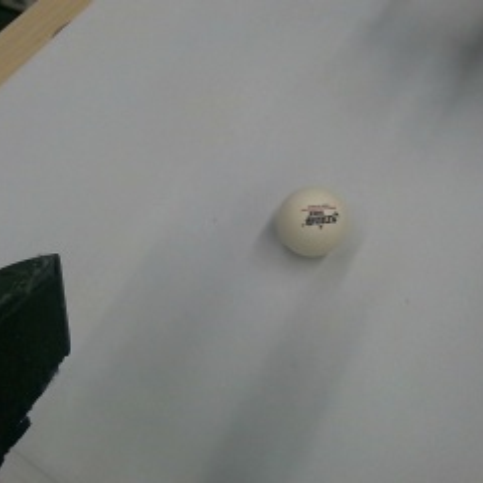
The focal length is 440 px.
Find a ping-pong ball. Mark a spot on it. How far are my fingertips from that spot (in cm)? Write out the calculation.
Where the fingertips would meet: pixel (278, 270), depth ~ 11.4 cm
Ping-pong ball: pixel (310, 220), depth ~ 23.6 cm
Ahead = object depth - fingertip depth = 23.6 - 11.4 = 12.2 cm
Right of the fingertips ~ 2.8 cm
Down from the fingertips ~ -1.9 cm
Straight-line distance = sqrt(ahead**2 + right**2 + down**2) = sqrt(12.2**2 + 2.8**2 + (-1.9)**2) = 12.7 cm
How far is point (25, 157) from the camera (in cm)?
33.6
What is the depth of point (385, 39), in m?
0.359
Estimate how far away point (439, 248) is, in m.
0.262
